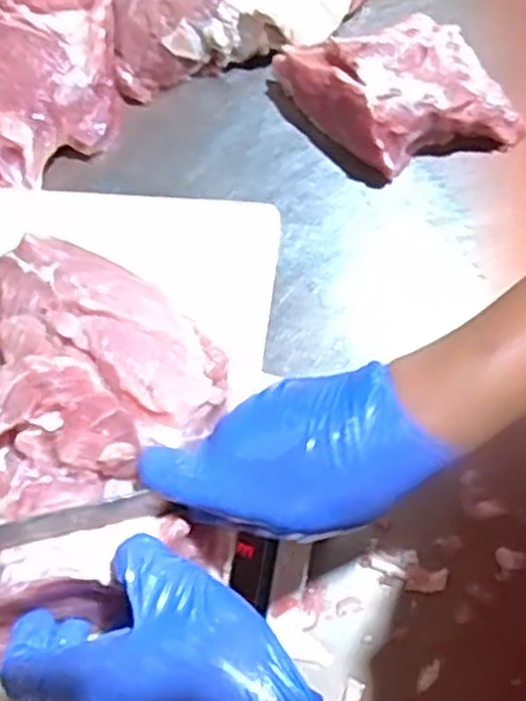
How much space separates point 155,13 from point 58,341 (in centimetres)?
48.2

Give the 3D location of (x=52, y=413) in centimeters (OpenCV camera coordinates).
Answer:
(-9.7, 3.2, 37.5)

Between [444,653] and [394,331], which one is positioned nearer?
[444,653]

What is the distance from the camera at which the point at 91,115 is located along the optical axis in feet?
2.550

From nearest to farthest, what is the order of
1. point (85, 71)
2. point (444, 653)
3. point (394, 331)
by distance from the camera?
point (444, 653) → point (394, 331) → point (85, 71)

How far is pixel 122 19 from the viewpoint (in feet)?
2.535

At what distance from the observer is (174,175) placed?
74.3 cm

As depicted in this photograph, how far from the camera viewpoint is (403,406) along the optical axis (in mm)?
331

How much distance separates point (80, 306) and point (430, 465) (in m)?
0.201

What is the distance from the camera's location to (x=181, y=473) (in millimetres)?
356

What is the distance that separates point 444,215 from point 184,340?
373mm

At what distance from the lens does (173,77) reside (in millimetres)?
797

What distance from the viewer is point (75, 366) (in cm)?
38.8

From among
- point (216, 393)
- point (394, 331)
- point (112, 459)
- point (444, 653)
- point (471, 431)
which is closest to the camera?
point (471, 431)

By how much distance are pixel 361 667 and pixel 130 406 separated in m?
0.295

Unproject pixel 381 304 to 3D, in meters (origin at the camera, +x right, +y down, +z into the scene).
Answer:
(0.109, -0.038, 0.678)

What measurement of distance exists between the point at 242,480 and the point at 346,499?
0.048 meters

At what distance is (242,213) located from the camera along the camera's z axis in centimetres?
52.1

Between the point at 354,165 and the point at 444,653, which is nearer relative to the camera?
the point at 444,653

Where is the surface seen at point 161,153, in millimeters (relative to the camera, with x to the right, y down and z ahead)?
(-88, -179, 754)

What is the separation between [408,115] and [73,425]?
451 millimetres

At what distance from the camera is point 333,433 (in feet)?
1.106

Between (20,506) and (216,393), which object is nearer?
(20,506)
